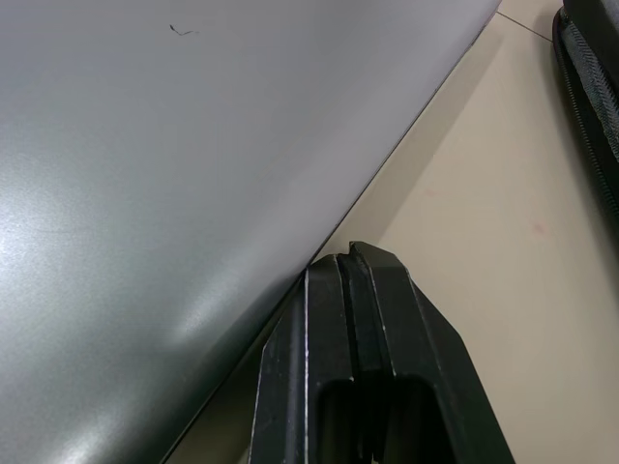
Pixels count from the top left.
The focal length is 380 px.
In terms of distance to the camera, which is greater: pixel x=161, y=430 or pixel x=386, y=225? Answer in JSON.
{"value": "pixel x=386, y=225"}
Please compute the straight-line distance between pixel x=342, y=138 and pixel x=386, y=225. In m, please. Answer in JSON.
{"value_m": 0.028}
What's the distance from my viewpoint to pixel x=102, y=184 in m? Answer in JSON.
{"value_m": 0.082}
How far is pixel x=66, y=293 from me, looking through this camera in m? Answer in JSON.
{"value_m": 0.071}
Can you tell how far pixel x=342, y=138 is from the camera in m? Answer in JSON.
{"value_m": 0.098}
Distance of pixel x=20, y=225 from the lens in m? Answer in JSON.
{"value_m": 0.075}
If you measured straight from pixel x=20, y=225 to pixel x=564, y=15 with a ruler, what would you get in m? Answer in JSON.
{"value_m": 0.236}
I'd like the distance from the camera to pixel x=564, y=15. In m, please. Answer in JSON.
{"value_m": 0.184}
